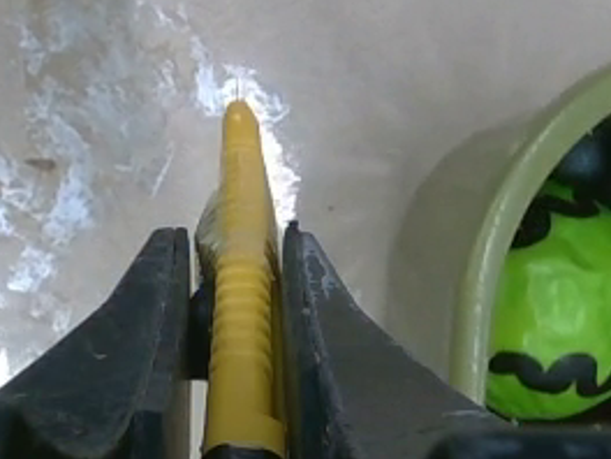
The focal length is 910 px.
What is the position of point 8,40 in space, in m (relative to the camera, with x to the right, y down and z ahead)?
(-0.123, -0.077, 0.362)

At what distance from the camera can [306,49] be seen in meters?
0.379

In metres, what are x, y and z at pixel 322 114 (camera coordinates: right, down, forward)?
(0.007, -0.048, 0.382)

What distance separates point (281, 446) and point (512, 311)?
204 mm

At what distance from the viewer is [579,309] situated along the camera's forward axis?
0.955 ft

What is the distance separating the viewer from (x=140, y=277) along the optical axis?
0.391 ft

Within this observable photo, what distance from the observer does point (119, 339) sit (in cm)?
9.8

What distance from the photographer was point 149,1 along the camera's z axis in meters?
0.369

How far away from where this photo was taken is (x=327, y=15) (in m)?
0.379

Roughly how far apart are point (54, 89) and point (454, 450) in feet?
1.163

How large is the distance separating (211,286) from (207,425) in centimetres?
3.2

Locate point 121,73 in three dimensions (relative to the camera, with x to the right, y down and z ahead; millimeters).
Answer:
(-76, -65, 370)

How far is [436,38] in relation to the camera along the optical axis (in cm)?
38.6

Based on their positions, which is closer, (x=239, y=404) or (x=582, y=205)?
(x=239, y=404)

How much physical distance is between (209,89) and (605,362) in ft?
0.604

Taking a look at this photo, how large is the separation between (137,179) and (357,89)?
0.100 meters

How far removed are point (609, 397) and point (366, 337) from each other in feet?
0.771

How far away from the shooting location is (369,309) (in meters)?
0.392

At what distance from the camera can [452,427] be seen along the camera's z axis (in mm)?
78
